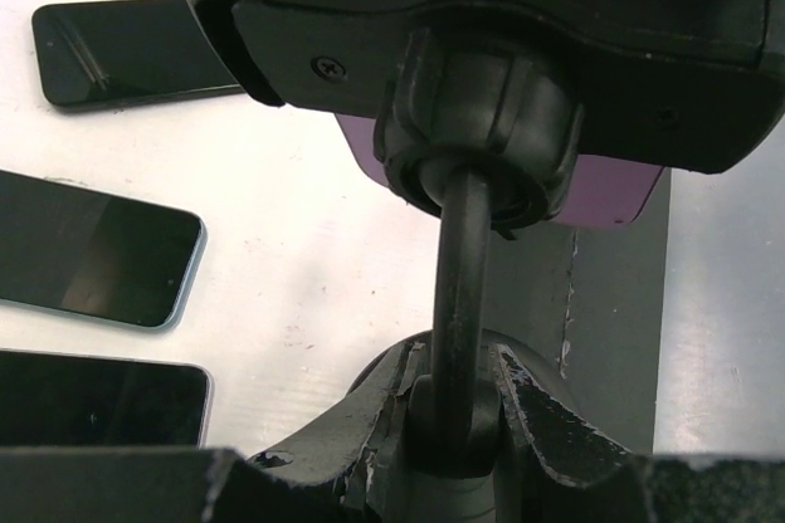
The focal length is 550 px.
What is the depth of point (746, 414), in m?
0.366
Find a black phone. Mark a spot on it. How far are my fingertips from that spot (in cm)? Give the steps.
Where the fingertips would meet: pixel (457, 358), depth ≈ 14.9 cm
Black phone: pixel (49, 245), depth ≈ 29.0 cm
Ahead = object depth − fingertip depth = 29.0 − 14.9 = 14.1 cm
Right of the fingertips ≈ -22.0 cm
Down from the fingertips ≈ -4.2 cm
Straight-line distance = √(ahead² + right² + down²) = √(14.1² + (-22.0)² + (-4.2)²) = 26.5 cm
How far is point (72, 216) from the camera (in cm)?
29.6
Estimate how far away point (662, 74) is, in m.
0.085
